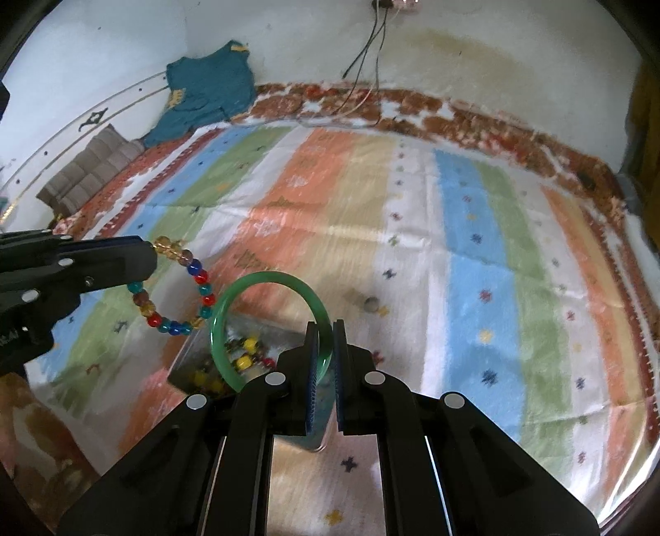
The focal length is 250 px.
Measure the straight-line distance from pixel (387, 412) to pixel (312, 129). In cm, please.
68.8

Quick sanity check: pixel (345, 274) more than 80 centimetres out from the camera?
no

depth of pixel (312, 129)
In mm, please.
608

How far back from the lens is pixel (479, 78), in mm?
601

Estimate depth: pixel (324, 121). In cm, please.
64.9

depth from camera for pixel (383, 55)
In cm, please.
67.4

